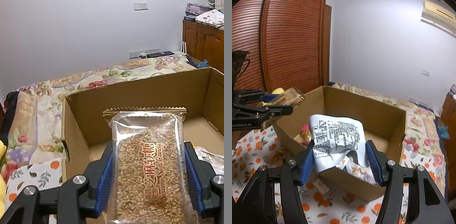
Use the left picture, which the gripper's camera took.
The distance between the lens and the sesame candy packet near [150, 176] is 3.8 inches.
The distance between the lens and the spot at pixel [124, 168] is 4.0 inches.
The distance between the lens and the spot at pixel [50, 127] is 33.2 inches.
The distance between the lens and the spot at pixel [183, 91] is 13.0 inches.
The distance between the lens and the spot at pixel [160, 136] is 4.5 inches.
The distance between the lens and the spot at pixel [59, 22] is 64.1 inches.
